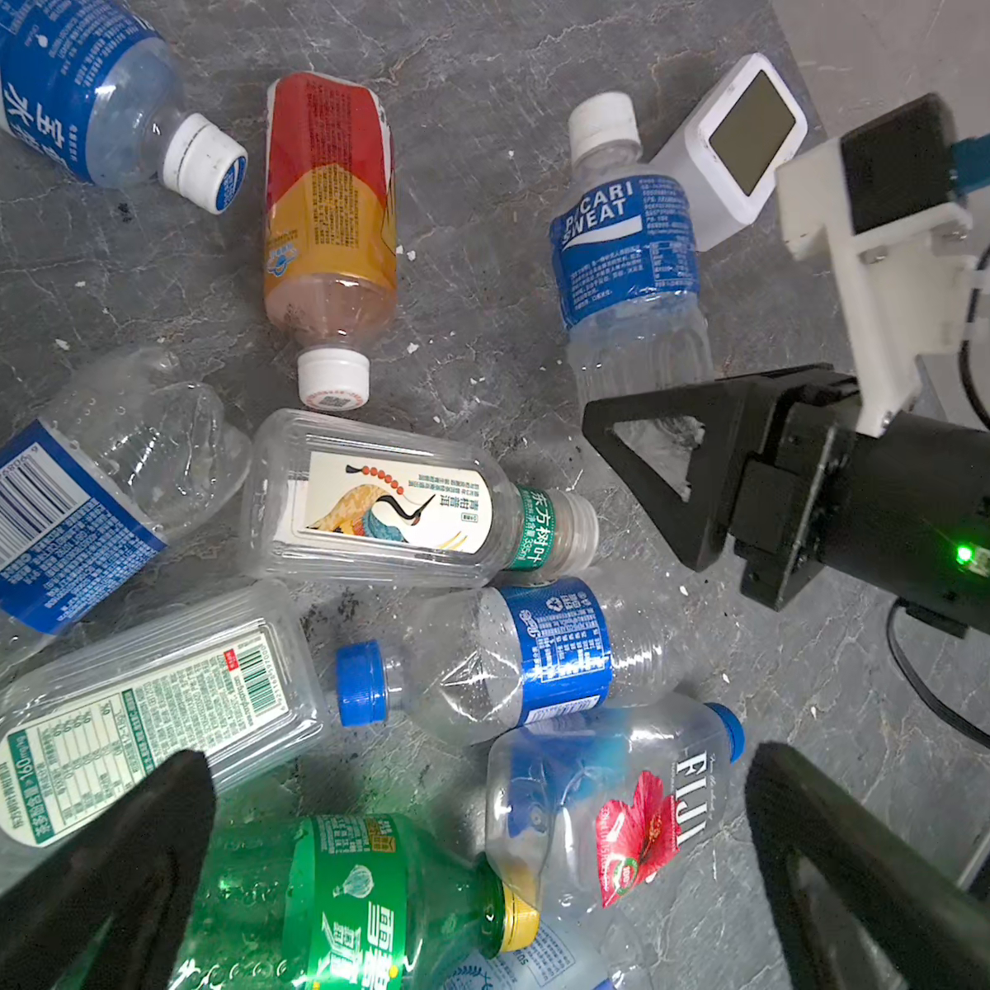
### Turning the camera which way, right or left, would fail to move the green bottle at (344, 900) toward the centre of the frame?
right

### If pixel rows were numbered from the bottom of the photo upward, which of the white digital clock at (742, 129) or the green bottle at (344, 900) would sit on a lower-numbered row?
the green bottle

### If something were placed exactly halfway between the white digital clock at (742, 129) and the orange-red bottle at (329, 215), would it appear to the right of the white digital clock at (742, 129)?
no

### If someone accidentally deleted half the image and the green bottle at (344, 900) vanished, which half went, left or right?
left

### If this photo were rotated a full 360 degrees, would the orange-red bottle at (329, 215) end up to the left or right of the white digital clock at (742, 129)?
left

